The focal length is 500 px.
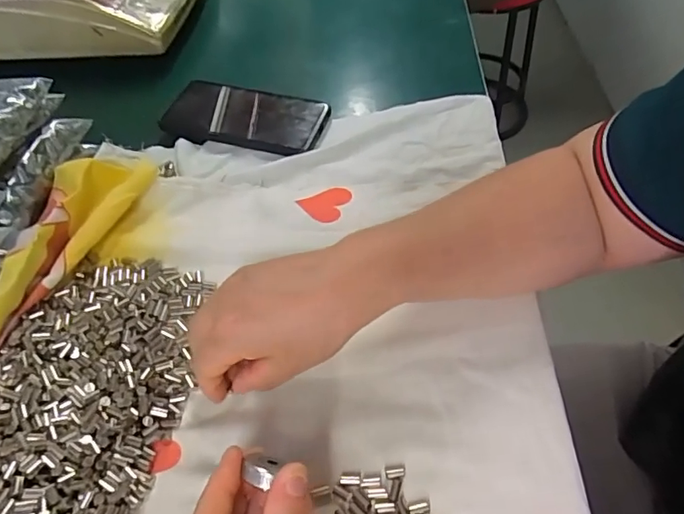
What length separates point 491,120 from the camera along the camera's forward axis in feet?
1.595

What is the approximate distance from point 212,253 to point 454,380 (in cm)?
20.9

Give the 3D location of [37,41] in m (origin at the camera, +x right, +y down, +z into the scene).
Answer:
(-0.355, -0.251, 0.577)

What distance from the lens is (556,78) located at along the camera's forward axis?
6.247 ft

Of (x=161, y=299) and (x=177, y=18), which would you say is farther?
(x=177, y=18)

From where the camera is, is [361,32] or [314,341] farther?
[361,32]

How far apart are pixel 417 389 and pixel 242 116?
328 millimetres

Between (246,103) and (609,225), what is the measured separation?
354 millimetres

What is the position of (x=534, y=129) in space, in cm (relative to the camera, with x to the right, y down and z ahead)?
(78.1, -51.6, 203.8)

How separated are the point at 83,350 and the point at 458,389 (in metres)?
0.253

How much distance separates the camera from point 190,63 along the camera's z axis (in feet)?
2.170

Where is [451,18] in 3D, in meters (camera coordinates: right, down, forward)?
(0.139, -0.303, 0.636)

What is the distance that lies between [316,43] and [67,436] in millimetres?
519

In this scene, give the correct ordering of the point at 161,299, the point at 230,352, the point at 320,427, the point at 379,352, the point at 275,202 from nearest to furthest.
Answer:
the point at 230,352, the point at 320,427, the point at 379,352, the point at 161,299, the point at 275,202

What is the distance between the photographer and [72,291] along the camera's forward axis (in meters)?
0.373

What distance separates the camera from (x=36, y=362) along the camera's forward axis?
1.082ft

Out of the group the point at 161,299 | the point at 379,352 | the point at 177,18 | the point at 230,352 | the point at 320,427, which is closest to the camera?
the point at 230,352

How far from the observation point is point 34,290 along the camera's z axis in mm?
356

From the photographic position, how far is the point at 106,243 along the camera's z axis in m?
0.406

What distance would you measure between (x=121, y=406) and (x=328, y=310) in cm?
15.0

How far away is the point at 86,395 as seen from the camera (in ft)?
1.019

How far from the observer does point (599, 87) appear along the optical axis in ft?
6.568

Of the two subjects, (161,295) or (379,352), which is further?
(161,295)
